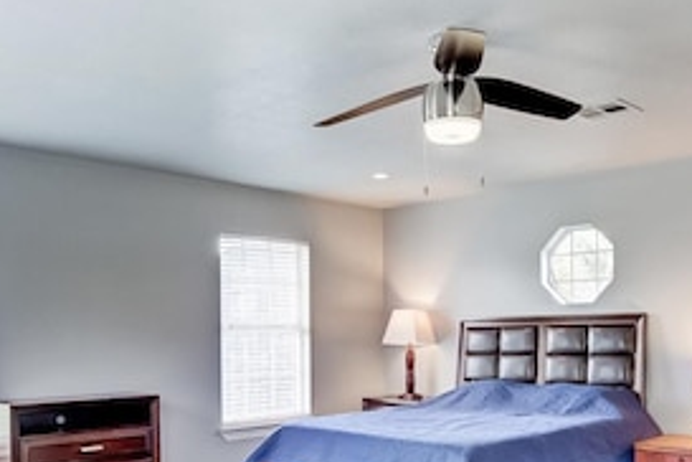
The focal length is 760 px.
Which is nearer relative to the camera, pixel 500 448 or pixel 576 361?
pixel 500 448

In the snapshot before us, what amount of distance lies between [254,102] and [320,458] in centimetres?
193

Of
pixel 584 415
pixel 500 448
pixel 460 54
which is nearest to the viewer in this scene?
pixel 460 54

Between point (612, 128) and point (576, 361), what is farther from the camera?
point (576, 361)

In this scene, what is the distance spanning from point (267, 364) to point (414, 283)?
1.56m

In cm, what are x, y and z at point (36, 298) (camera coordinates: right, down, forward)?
(-196, 44, 484)

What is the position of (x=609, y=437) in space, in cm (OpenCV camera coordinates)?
(161, 127, 448)

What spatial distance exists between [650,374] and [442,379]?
1869 millimetres

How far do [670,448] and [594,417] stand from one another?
474mm

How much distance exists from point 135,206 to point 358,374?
8.39ft

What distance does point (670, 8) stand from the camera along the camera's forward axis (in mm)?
2875

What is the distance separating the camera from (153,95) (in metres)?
3.88

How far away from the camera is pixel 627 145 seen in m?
4.82

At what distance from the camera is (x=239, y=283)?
606 cm

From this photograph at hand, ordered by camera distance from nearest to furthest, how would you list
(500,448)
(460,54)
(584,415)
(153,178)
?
(460,54)
(500,448)
(584,415)
(153,178)

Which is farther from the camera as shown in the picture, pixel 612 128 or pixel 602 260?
pixel 602 260

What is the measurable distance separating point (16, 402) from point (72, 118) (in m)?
1.66

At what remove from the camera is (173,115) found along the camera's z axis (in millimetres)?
4215

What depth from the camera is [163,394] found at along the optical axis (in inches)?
213

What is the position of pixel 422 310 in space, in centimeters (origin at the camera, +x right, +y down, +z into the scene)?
(67, 72, 664)

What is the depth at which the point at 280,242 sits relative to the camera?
631cm

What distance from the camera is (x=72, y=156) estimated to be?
5.12m

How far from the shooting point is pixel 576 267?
5.80 metres
